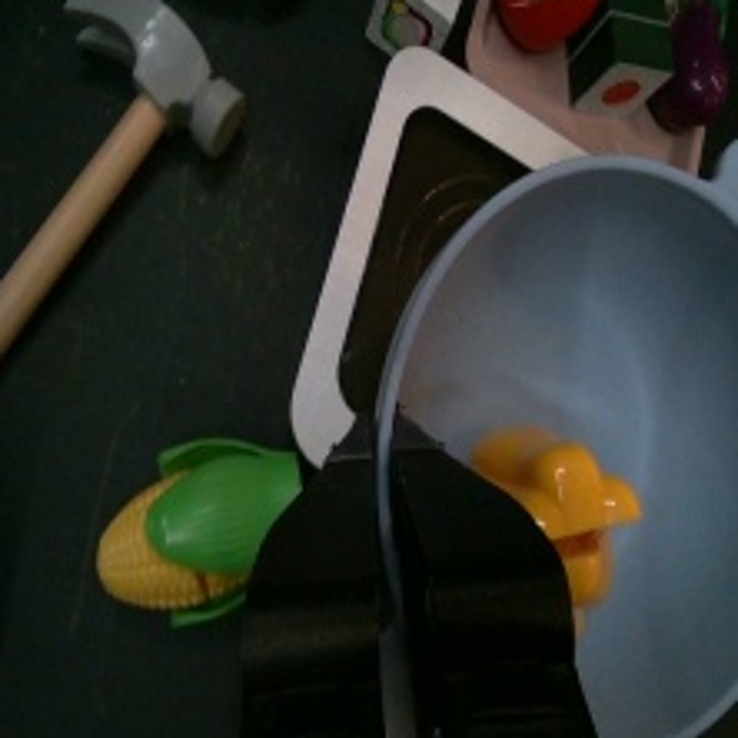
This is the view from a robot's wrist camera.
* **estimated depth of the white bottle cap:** not in this picture
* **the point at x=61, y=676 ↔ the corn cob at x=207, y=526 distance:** 3 inches
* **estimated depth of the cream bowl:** not in view
